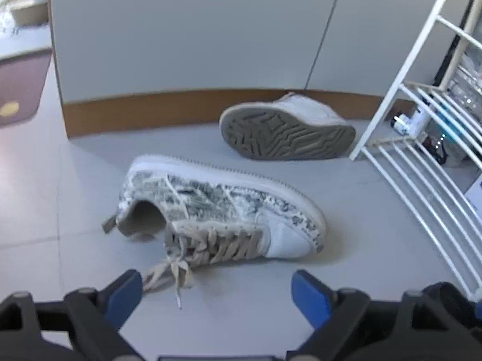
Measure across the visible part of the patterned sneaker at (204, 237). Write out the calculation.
Physical size ~ 25.7 cm
Opposite edges: (110, 218), (298, 257)
Size in the image = sqrt((298 - 110)**2 + (257 - 218)**2) = 192 px
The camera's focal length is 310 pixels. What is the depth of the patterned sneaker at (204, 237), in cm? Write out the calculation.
Distance = focal length * physical size / size in the image = 310 * 25.7 / 192 = 41.5 cm
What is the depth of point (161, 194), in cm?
37.8
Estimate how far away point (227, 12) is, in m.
0.431
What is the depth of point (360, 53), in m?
0.569
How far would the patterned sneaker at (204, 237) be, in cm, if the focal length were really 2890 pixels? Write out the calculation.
Distance = focal length * physical size / size in the image = 2890 * 25.7 / 192 = 386.8 cm
